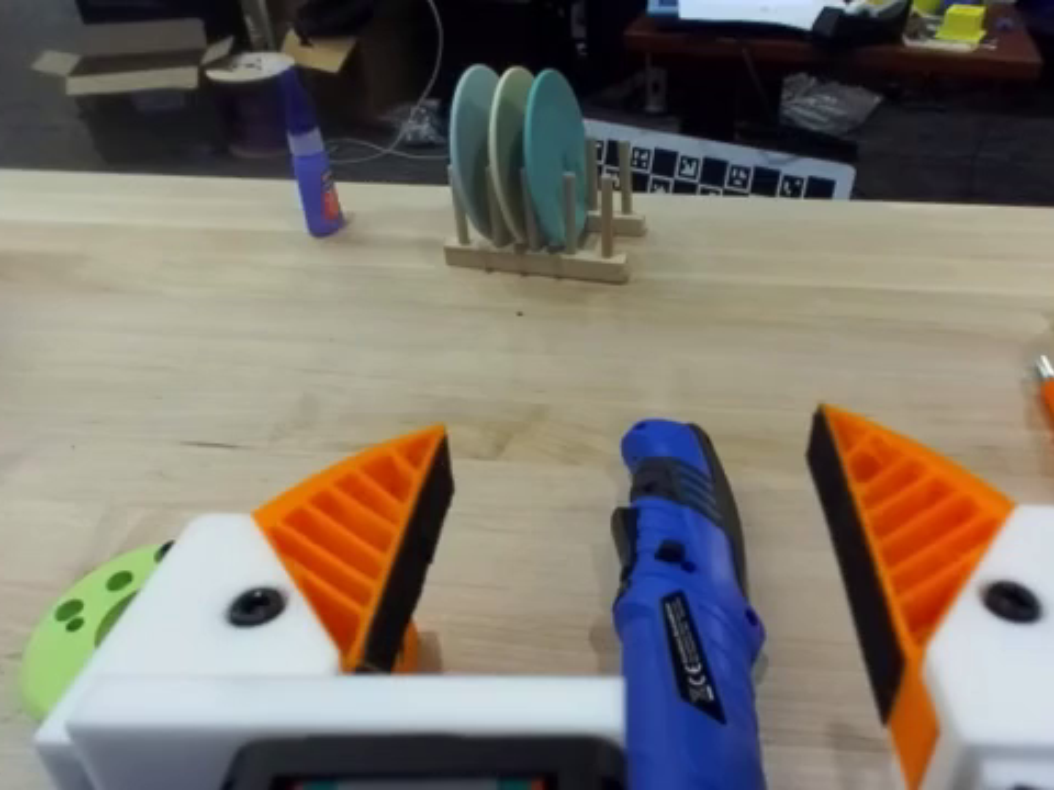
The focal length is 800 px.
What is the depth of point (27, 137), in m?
3.092
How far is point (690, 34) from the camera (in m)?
1.360
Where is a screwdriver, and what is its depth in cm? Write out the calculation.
Pixel: (681, 582)
Endpoints: (613, 604), (749, 604)
Size in pixels = 749 − 613 = 136 px
Actual size ≈ 5.1 cm
Distance = focal length × actual size / size in pixels = 800 × 5.1 / 136 = 30.0 cm
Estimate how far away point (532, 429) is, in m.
0.429
